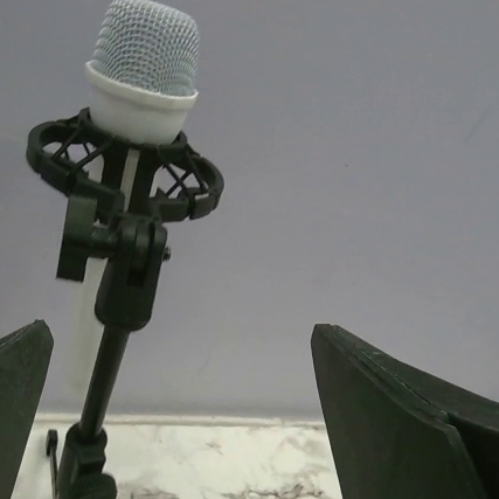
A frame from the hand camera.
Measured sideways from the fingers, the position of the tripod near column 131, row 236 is 1.7 cm left.
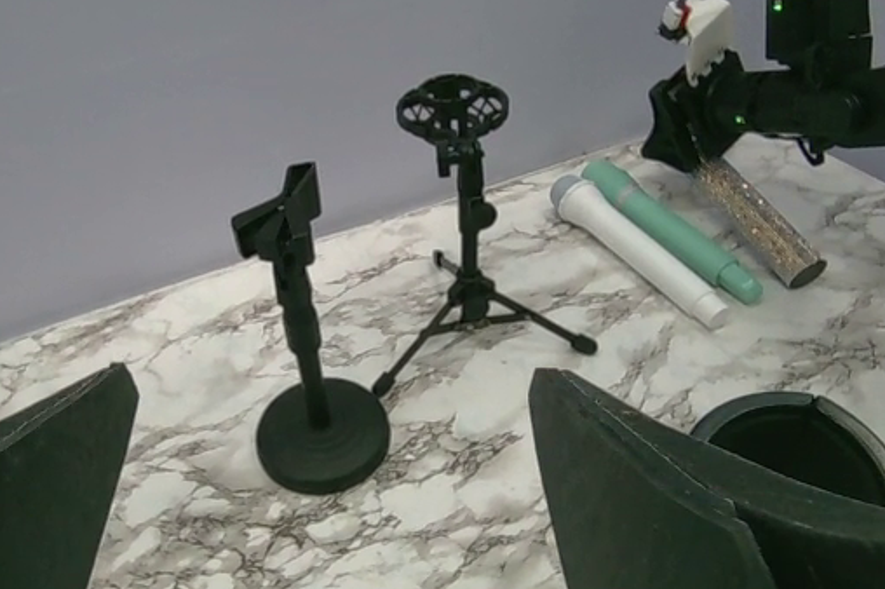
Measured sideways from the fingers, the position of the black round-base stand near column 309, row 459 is 3.7 cm left.
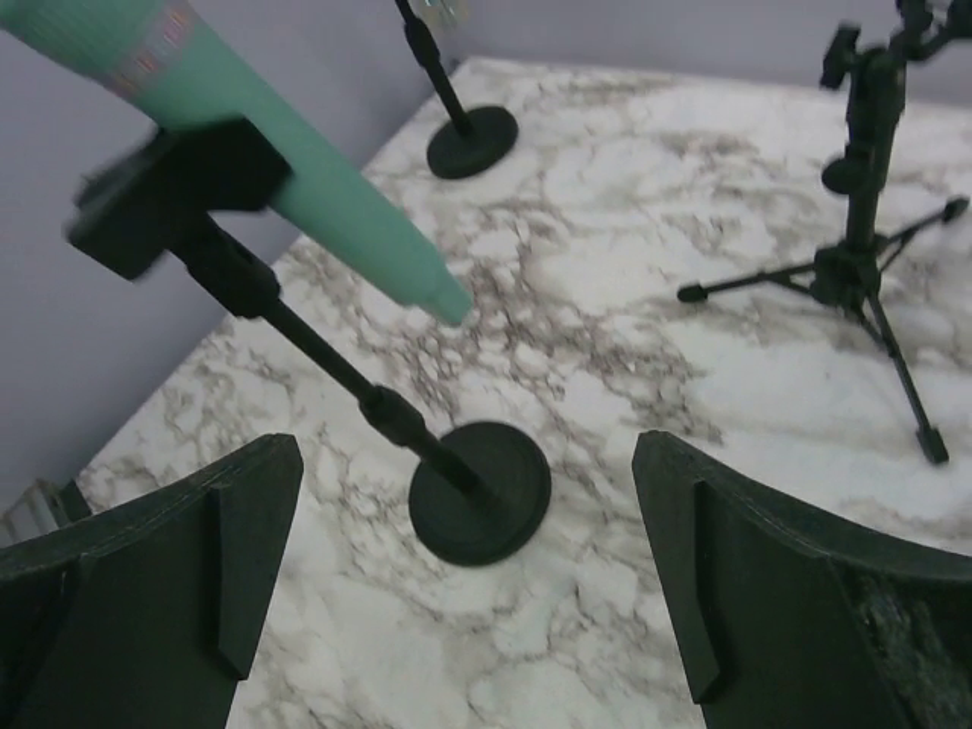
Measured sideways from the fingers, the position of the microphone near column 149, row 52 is 9.0 cm left.
